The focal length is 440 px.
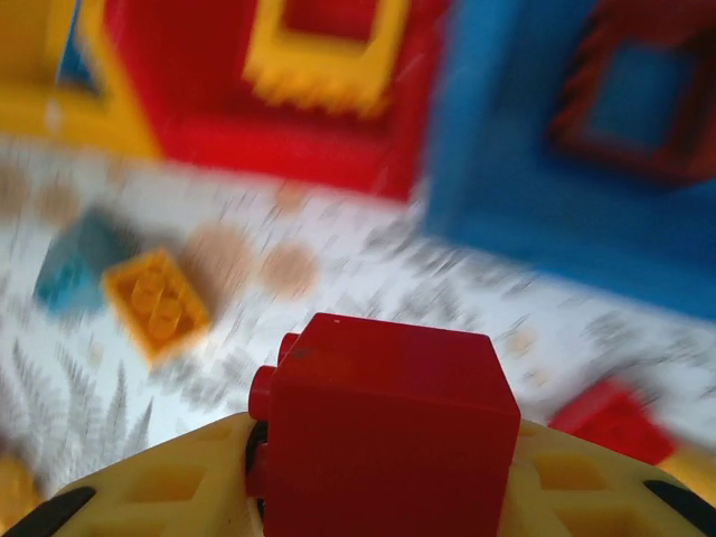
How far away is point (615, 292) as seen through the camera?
6.20 inches

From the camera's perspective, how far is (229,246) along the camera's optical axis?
0.234 metres

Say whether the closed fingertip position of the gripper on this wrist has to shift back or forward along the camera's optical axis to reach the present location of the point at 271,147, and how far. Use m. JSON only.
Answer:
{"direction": "forward", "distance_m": 0.090}

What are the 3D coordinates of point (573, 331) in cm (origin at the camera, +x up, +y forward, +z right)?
(-3.0, 20.3, 9.9)

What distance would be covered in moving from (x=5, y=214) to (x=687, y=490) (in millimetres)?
334

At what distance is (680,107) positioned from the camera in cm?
18.9

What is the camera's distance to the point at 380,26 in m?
0.182

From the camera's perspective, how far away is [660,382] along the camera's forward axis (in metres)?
0.197

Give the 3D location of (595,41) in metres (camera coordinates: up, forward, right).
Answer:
(0.093, 0.178, 0.097)

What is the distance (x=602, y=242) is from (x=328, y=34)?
16.6cm

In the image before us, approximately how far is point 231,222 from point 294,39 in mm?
96

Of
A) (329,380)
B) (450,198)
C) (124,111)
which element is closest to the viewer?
(329,380)

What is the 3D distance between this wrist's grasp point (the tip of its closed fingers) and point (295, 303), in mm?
140

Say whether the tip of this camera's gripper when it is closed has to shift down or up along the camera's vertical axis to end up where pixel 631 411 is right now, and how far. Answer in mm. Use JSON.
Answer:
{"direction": "down", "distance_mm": 23}

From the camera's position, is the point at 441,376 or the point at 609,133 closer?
the point at 441,376

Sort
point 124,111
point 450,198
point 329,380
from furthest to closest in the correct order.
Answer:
point 124,111 → point 450,198 → point 329,380

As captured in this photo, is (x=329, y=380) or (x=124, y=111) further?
(x=124, y=111)

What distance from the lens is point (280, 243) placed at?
0.750ft

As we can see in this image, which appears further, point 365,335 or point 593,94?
point 593,94

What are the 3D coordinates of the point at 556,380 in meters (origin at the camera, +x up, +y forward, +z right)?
(-0.053, 0.205, 0.092)

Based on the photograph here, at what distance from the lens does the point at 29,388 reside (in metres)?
0.259

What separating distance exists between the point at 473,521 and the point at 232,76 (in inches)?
8.99

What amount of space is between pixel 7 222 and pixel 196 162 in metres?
0.151

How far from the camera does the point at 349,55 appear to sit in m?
0.185

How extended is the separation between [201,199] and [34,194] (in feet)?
0.360

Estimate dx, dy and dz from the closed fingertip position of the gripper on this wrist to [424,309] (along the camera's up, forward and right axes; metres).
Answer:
(0.015, 0.122, 0.030)

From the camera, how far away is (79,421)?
0.829ft
